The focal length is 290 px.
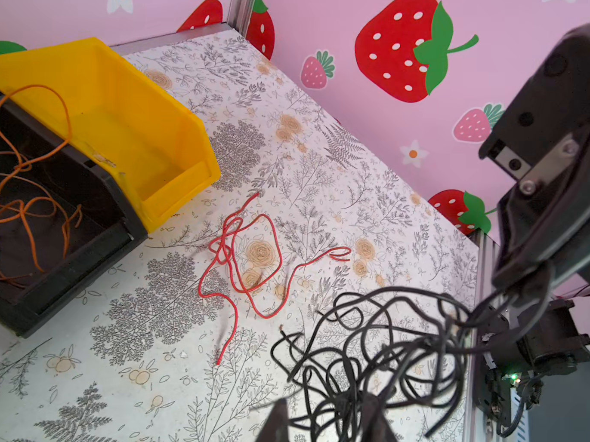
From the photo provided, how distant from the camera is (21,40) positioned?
1.360 ft

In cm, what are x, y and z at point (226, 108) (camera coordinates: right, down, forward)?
(-11.2, -17.4, 51.8)

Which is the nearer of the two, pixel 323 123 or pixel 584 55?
pixel 584 55

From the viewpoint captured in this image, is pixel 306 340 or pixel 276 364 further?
pixel 306 340

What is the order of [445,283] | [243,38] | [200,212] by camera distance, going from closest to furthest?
[200,212] → [445,283] → [243,38]

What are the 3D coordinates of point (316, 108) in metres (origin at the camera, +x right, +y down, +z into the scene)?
(0.049, -0.222, 0.638)

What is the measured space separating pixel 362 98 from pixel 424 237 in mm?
324

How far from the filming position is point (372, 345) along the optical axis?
0.381 meters

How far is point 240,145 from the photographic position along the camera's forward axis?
0.485 meters

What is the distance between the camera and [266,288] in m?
0.368

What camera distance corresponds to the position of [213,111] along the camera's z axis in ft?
1.649

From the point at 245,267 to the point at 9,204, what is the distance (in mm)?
230

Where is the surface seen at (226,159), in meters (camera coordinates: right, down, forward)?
(-0.100, -0.084, 0.457)

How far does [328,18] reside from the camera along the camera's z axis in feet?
2.022

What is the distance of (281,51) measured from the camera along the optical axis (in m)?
0.707

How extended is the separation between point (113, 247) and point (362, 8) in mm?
575

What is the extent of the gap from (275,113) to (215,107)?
11.1 cm

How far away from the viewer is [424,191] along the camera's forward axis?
0.694m

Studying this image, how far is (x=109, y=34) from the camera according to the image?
0.501 meters

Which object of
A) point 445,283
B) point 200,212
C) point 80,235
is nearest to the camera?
point 80,235

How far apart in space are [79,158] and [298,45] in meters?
0.543

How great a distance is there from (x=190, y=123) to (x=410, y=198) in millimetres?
452

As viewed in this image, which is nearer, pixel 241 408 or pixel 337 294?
pixel 241 408
